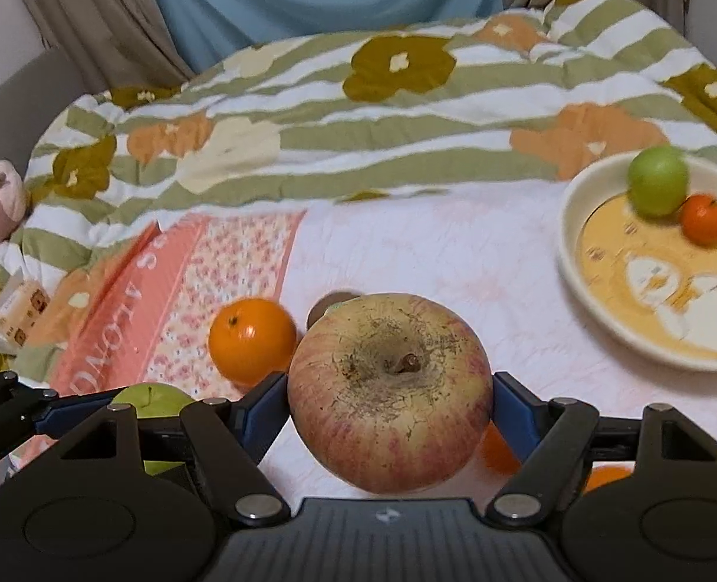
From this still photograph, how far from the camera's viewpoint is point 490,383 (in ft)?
0.409

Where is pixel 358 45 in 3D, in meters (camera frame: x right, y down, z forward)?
(-0.008, -0.599, 0.957)

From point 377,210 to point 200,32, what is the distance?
4.654 ft

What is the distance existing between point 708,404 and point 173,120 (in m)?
1.199

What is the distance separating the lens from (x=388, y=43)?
35.84 inches

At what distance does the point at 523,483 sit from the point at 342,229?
0.324 m

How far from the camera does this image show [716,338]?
0.697 feet

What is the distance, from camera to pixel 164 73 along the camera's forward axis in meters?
1.315

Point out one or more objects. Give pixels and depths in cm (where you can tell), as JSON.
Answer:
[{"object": "kiwi", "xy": [324, 306]}, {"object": "small green apple", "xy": [658, 181], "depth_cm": 25.8}]

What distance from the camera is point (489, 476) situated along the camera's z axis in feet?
0.716

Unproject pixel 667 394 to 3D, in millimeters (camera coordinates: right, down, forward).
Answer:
(183, 65, 211)

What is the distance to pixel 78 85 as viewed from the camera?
125.1cm

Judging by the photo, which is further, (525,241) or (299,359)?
(525,241)

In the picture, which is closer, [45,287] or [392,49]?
[45,287]

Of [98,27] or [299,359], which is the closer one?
[299,359]

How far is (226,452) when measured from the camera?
0.249ft

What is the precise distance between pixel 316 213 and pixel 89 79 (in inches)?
59.22

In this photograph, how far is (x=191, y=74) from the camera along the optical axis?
1.357 m
